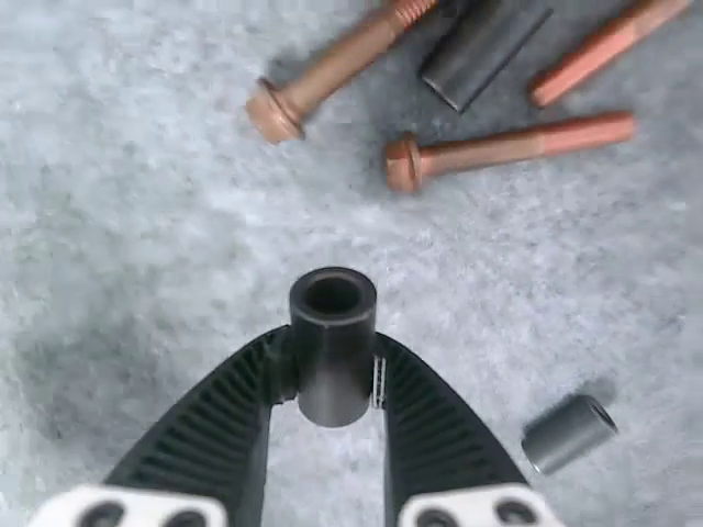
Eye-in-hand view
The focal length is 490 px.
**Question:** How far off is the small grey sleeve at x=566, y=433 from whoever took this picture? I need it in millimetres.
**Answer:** 194 millimetres or so.

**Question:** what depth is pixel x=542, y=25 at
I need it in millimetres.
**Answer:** Looks like 140 millimetres.

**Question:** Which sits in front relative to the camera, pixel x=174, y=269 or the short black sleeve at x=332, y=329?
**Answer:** The short black sleeve at x=332, y=329 is the nearer one.

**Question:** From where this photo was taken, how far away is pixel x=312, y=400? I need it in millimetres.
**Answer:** Approximately 121 millimetres.

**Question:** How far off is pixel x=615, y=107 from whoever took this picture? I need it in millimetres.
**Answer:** Maybe 151 millimetres.

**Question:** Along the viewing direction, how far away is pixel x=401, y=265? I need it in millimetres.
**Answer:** About 175 millimetres from the camera.

